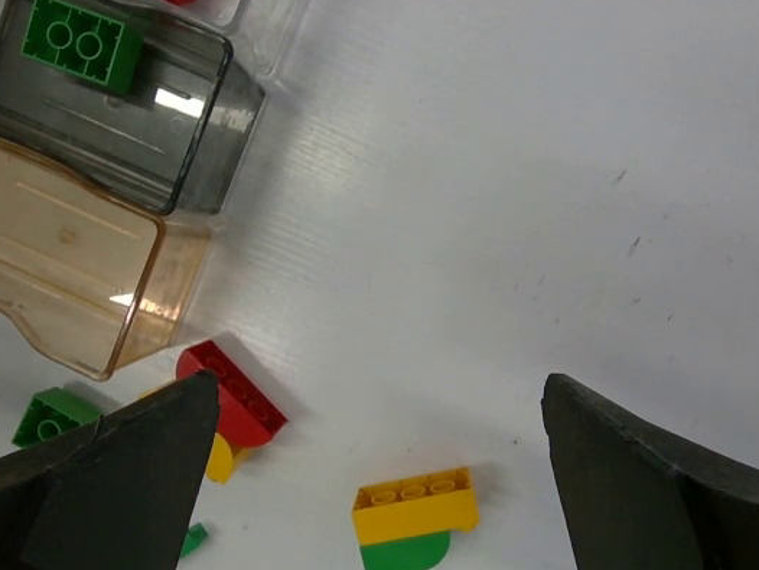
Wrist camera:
Question: Which half, top or bottom, does the red lego seen at (250, 419) occupy after the frame is given a three-quarter turn clockwise?
Answer: bottom

Question: Measuring horizontal pixel position from the image's left edge, is the red lego seen at (250, 419) farther from that edge than the green brick seen at (93, 46)?
Answer: yes

Question: Scanning this photo from bottom to top, which of the green brick seen at (93, 46) or the red lego seen at (250, 419) do you reach last?
Answer: the green brick

Question: If this photo were flipped vertically, which side would the green brick seen at (93, 46) be on, right or left?
Answer: left

